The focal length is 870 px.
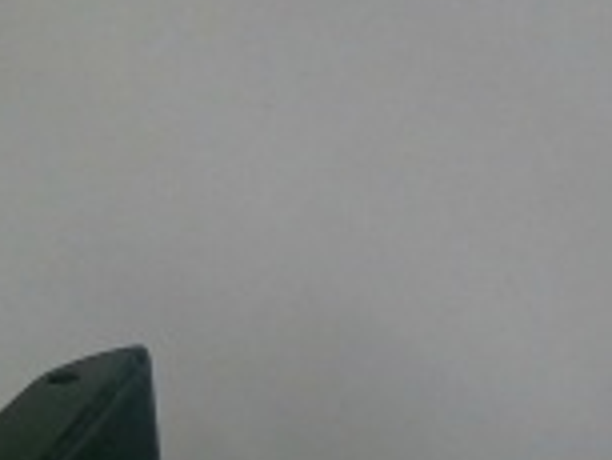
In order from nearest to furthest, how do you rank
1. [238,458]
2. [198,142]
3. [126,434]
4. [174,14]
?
[126,434] < [238,458] < [198,142] < [174,14]

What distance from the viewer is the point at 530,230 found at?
0.169 metres

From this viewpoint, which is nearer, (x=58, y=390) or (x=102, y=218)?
(x=58, y=390)

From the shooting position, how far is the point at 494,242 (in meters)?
0.167

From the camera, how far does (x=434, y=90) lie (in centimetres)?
19.5

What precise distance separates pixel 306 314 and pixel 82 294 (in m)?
0.038

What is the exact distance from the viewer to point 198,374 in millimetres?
144

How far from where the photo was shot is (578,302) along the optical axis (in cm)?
15.8

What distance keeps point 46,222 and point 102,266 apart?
0.047 ft

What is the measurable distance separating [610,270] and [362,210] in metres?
0.050

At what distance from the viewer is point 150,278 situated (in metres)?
0.157

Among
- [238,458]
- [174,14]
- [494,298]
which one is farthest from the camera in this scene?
[174,14]

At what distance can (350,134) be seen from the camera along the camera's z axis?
0.184 meters

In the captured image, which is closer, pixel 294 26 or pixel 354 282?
pixel 354 282

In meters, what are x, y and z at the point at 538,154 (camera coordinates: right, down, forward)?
(0.050, -0.016, 0.184)

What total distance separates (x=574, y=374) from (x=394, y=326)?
0.033 meters

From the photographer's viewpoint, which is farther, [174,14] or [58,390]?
[174,14]

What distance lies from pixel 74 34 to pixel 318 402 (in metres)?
0.103

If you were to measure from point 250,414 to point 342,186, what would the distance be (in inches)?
2.12

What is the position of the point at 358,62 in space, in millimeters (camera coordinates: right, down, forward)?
(12, -37, 200)

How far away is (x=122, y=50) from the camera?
19.7cm

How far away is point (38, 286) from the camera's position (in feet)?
0.507

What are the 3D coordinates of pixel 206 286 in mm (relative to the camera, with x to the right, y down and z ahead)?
(-17, 10, 156)
